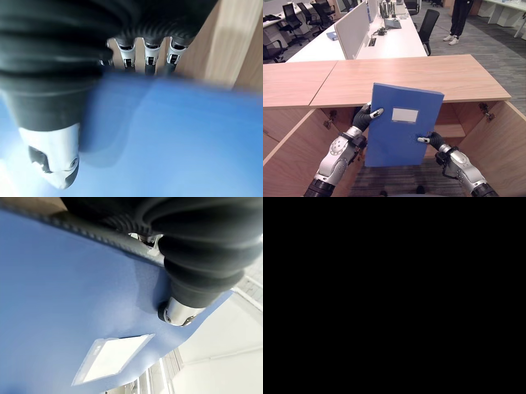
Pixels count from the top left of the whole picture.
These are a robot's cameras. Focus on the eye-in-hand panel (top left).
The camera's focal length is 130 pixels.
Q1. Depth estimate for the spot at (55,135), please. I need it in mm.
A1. 64 mm.

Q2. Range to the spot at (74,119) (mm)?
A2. 66 mm.

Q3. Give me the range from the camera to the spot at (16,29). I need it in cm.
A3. 3.8 cm.

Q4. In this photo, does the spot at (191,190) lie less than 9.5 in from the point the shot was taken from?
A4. Yes.

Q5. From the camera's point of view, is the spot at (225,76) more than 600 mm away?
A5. No.

